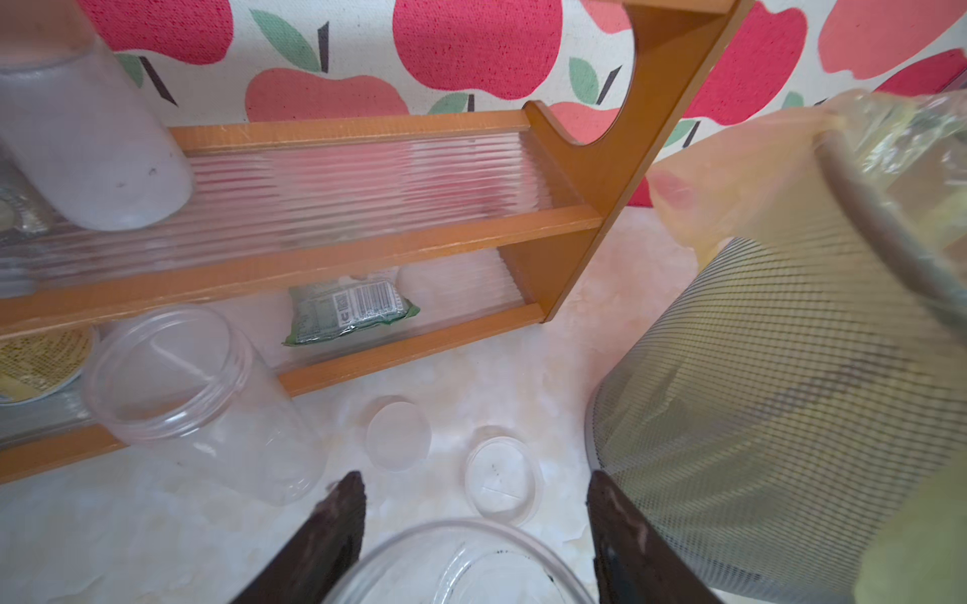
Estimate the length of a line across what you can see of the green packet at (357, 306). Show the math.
Real size ≈ 10.4 cm
Edge pixels: (293, 317), (407, 299)
Size in pixels = √((407 - 293)² + (317 - 299)²) = 115 px
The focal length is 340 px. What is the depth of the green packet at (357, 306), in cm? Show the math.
Distance from the camera = focal length · real size / size in pixels = 340 · 10.4 / 115 = 30.7 cm
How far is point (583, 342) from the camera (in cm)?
39.0
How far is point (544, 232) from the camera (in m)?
0.247
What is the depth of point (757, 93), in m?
0.471
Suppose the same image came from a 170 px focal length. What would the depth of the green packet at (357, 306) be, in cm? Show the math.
Distance from the camera = focal length · real size / size in pixels = 170 · 10.4 / 115 = 15.4 cm
